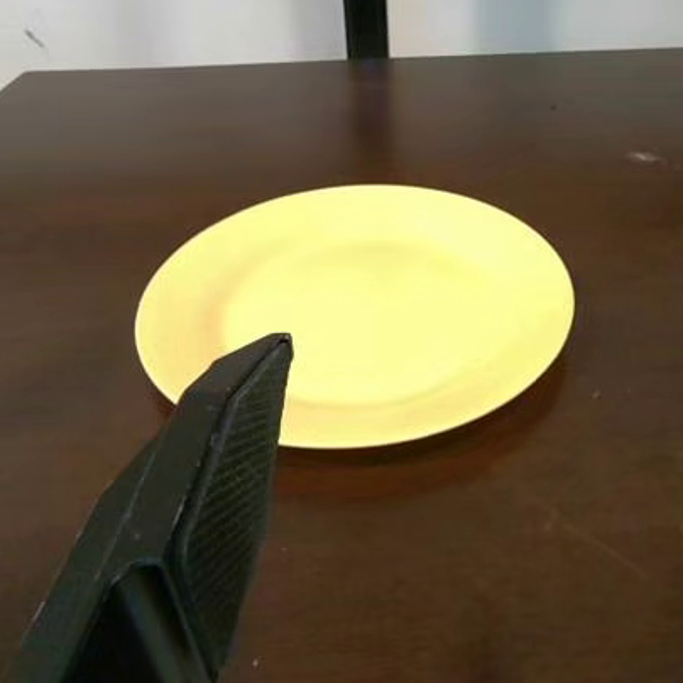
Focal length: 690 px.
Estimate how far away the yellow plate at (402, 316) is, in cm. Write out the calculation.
Actual span ≈ 19.1 cm
Endpoints: (137, 316), (572, 316)
Apparent span = 572 - 137 = 435 px
Distance from the camera = focal length · actual span / apparent span = 690 · 19.1 / 435 = 30.3 cm
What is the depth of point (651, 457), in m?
0.253
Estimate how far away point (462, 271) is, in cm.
34.1
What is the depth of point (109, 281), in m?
0.354
